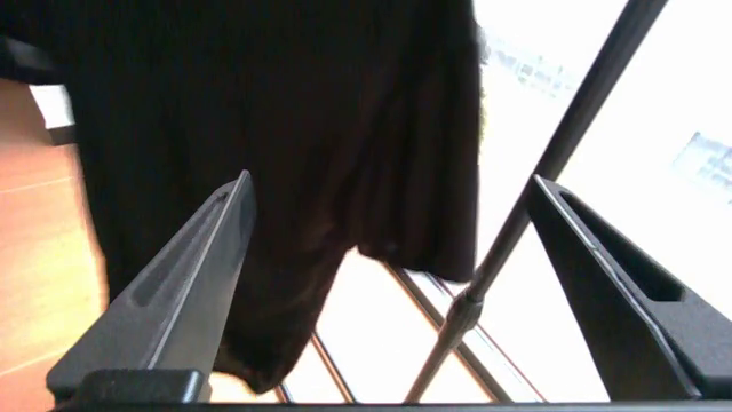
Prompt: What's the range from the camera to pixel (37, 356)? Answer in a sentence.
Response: The camera's distance to pixel (37, 356) comes out to 97.0 centimeters.

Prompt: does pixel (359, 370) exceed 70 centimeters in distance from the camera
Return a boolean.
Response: True

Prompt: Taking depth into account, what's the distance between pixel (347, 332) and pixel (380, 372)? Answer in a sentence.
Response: The real-world distance between pixel (347, 332) and pixel (380, 372) is approximately 16.0 centimeters.

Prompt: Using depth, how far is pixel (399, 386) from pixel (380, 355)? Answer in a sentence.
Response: From pixel (399, 386) to pixel (380, 355) it is 10.6 centimeters.

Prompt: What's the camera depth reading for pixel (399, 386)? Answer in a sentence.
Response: Looking through the camera, pixel (399, 386) is about 107.8 centimeters away.

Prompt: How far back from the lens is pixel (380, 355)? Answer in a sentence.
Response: The camera is separated from pixel (380, 355) by 113.9 centimeters.

